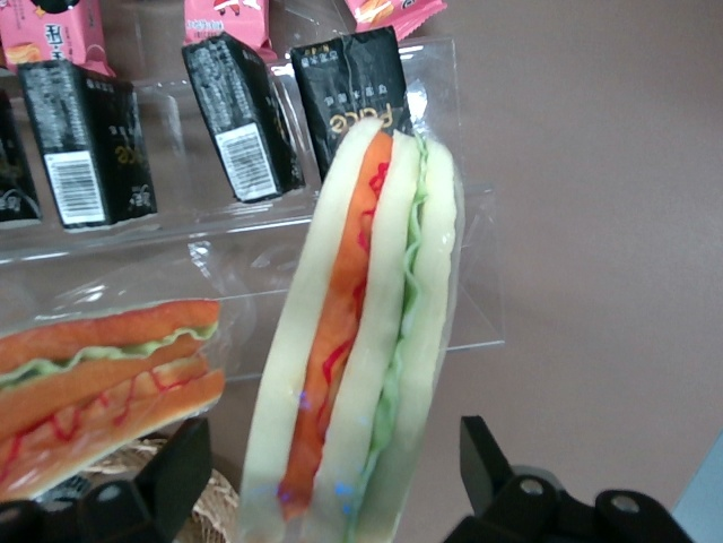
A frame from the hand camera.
my fingertips and the sandwich at (362,339), less than 1.8 centimeters apart?
A) No B) Yes
-> A
